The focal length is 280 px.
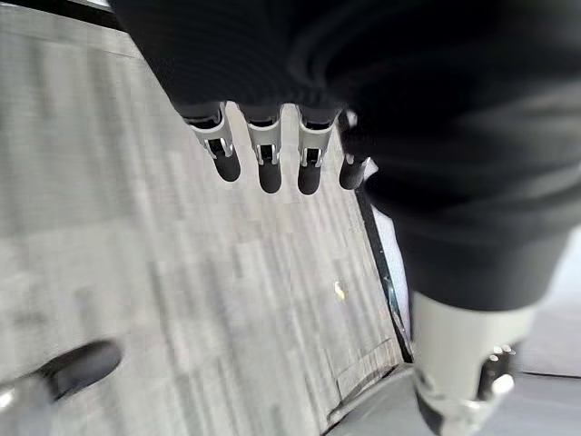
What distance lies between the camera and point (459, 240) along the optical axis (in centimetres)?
6.8

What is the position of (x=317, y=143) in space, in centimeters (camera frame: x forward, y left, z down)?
(14.3, -1.1, -4.6)

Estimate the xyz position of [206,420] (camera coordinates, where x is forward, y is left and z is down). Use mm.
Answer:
(583, 184, 380)

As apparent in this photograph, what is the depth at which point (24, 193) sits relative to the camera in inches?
18.80

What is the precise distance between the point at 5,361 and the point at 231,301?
37.9cm

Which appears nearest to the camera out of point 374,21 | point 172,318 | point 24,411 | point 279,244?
point 374,21

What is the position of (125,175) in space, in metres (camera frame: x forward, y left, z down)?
(0.579, 0.347, -0.120)

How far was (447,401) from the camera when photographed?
9.2 cm

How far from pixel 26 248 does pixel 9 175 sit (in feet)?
0.41

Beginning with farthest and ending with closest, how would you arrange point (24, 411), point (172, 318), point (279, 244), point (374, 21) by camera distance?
1. point (279, 244)
2. point (172, 318)
3. point (24, 411)
4. point (374, 21)

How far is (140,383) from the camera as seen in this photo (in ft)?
1.73

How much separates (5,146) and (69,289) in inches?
10.32

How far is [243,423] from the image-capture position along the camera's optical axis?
62.7cm

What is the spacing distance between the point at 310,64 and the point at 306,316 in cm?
78.1

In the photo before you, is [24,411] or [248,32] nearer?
[248,32]

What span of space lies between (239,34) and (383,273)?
3.438ft

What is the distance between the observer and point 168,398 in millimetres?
550

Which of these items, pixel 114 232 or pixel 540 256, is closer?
pixel 540 256

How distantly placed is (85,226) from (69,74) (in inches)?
12.04

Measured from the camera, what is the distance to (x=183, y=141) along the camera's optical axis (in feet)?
2.19

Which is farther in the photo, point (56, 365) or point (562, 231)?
point (56, 365)

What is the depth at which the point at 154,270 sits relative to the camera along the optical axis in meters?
0.58

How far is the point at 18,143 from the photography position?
1.588 feet
